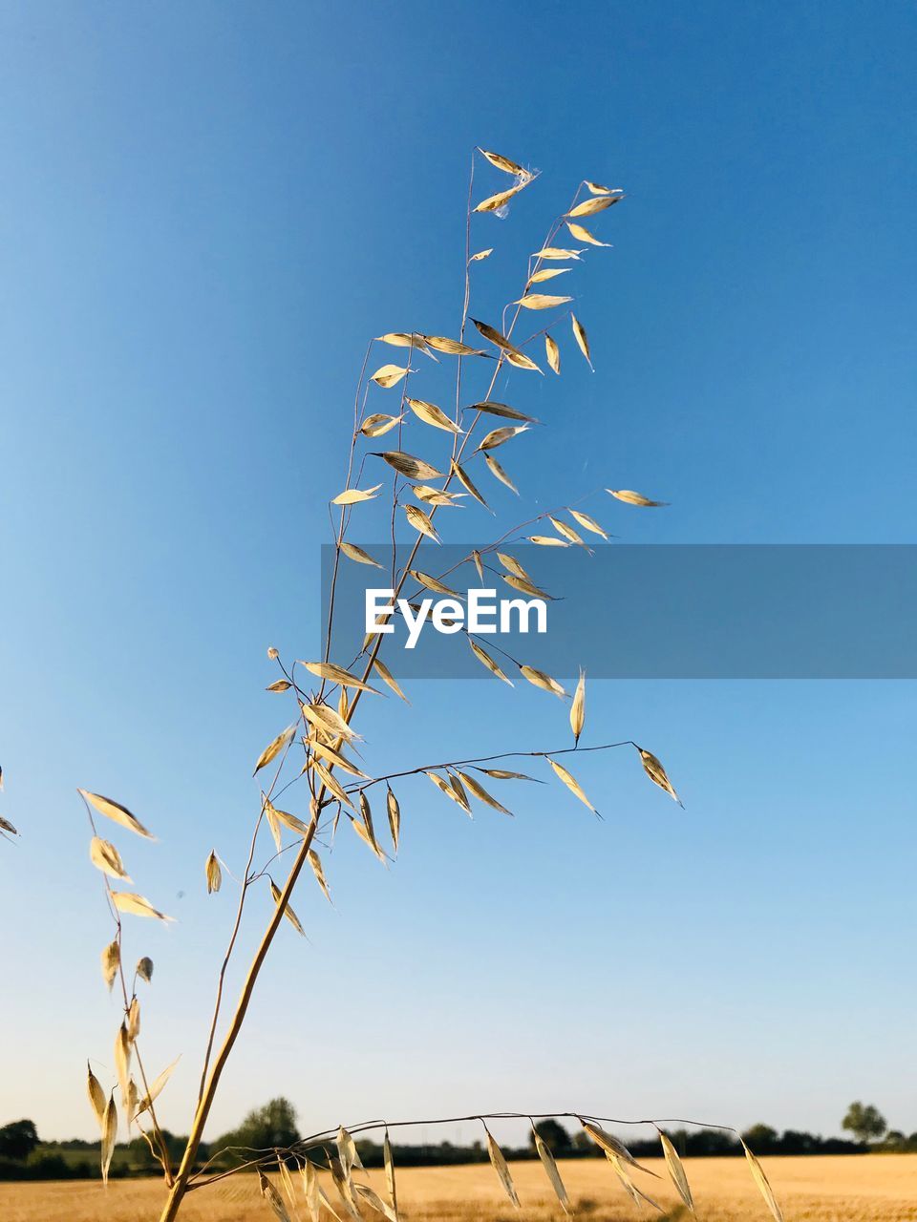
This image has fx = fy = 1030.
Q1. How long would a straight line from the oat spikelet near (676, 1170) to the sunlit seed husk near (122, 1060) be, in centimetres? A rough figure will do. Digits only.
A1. 15

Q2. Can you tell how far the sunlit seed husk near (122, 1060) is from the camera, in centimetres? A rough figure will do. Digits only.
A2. 27

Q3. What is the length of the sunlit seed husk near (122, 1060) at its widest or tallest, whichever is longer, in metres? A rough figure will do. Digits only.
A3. 0.02

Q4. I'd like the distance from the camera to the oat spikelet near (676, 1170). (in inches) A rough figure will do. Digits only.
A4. 11

